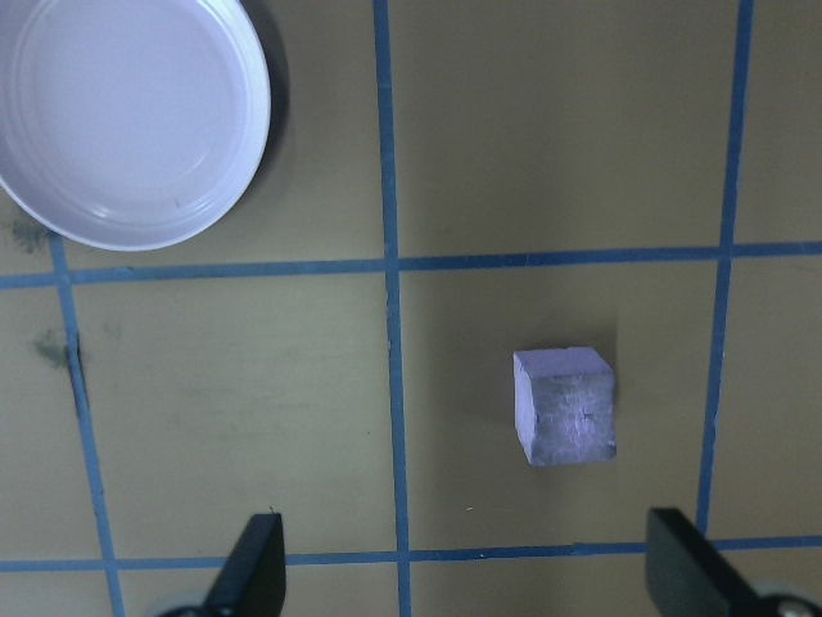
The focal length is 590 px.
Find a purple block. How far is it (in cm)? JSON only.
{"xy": [563, 386], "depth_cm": 39.0}
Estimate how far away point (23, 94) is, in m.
0.40
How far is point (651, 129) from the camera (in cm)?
40.9
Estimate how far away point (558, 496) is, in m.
0.47
